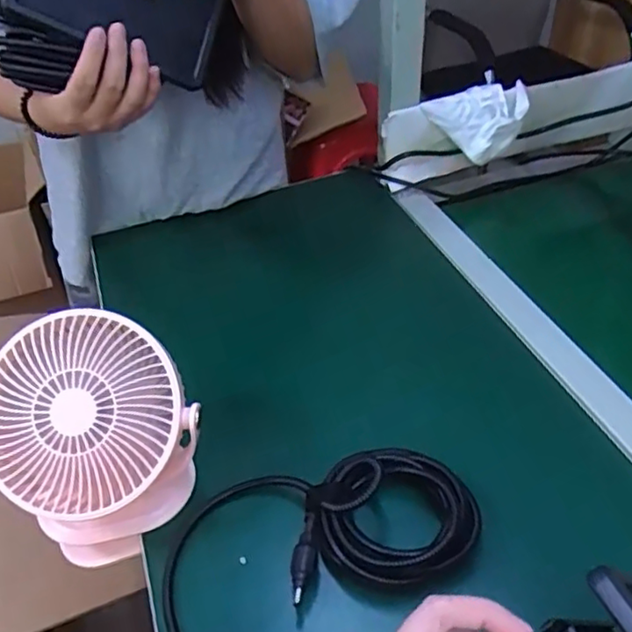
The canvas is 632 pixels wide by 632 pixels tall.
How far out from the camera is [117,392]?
0.448 metres

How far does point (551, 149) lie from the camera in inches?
34.94

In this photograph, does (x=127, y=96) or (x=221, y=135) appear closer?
(x=127, y=96)

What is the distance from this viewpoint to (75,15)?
18.62 inches

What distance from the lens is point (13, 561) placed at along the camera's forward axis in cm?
113.5

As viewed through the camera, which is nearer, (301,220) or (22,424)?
(22,424)

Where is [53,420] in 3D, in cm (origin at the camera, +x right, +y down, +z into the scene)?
(-19.0, 7.5, 44.3)

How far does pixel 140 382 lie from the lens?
45.0cm

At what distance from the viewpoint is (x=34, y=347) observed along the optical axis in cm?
48.0

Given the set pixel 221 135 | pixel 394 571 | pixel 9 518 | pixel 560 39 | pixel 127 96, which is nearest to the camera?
pixel 394 571

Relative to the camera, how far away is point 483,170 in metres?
0.877

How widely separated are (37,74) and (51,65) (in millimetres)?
20

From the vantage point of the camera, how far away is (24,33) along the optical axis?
50.8 cm

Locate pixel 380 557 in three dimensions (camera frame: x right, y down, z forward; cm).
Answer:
(4.6, 17.1, 43.4)

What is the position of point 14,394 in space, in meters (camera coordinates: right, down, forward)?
(-0.225, 0.059, 0.457)

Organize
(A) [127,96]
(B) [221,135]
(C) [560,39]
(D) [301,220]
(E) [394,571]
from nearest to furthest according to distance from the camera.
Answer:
(E) [394,571]
(A) [127,96]
(B) [221,135]
(D) [301,220]
(C) [560,39]

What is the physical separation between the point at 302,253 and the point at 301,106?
2.866 ft

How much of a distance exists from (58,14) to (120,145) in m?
0.259

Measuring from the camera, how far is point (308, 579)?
43.5 cm

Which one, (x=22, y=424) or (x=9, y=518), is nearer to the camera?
(x=22, y=424)

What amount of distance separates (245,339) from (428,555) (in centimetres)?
43.2

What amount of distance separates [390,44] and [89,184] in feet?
1.341

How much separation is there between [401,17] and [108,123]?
38.1 cm
